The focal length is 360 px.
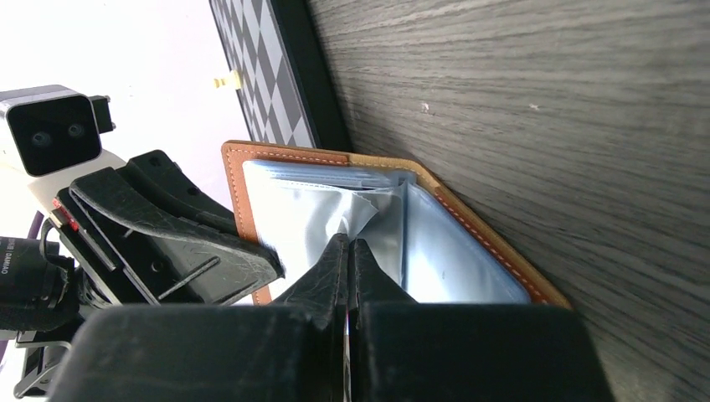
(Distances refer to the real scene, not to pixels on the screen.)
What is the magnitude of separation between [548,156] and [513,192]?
16 mm

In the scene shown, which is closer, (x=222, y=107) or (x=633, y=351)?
(x=633, y=351)

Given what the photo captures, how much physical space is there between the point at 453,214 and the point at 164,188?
16.9 cm

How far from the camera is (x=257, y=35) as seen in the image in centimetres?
24.1

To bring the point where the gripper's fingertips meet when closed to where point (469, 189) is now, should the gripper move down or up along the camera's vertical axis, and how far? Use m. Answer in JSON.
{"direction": "up", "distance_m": 0.021}

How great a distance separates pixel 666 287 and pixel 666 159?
2.4 cm

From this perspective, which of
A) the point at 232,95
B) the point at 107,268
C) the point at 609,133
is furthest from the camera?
the point at 232,95

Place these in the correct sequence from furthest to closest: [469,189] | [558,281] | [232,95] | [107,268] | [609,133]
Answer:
[232,95]
[107,268]
[469,189]
[558,281]
[609,133]

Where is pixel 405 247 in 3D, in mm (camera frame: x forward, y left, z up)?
(145, -19, -18)

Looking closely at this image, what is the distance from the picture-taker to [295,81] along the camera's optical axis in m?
0.19

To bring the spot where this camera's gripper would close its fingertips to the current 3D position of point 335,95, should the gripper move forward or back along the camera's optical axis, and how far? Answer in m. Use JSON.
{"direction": "forward", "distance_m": 0.049}

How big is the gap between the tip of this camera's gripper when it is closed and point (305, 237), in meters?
0.02

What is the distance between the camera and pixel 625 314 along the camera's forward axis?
0.08 meters

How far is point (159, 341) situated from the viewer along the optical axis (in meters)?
0.03

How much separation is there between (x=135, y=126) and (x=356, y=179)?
591mm

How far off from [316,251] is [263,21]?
149 millimetres

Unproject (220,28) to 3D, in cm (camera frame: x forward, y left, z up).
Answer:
(43.9, 16.7, 21.2)

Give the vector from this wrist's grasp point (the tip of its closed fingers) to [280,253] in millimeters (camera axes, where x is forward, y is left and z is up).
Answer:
(20, 33, -7)

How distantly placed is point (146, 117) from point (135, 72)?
71 millimetres

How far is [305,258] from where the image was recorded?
0.518ft

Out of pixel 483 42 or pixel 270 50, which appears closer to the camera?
pixel 483 42

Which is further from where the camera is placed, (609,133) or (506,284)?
(506,284)

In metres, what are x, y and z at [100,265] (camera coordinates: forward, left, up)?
(0.200, 0.144, -0.036)

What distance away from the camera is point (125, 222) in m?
0.18

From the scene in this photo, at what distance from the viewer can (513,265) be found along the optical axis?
99 mm

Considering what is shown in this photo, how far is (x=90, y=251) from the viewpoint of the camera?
0.657 feet

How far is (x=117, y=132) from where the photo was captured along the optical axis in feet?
1.91
